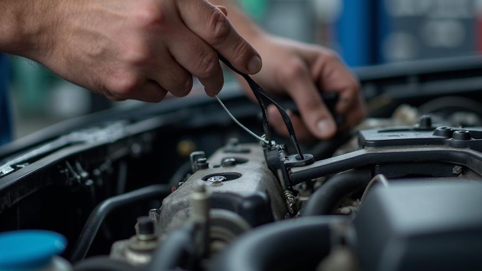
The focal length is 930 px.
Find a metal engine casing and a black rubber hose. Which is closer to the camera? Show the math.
Metal engine casing: at (230, 192), depth ≈ 70.2 cm
Black rubber hose: at (107, 210), depth ≈ 82.2 cm
Depths: 70.2 < 82.2
Answer: metal engine casing
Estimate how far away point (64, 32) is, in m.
0.805
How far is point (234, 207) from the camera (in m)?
0.693
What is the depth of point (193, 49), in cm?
78.6
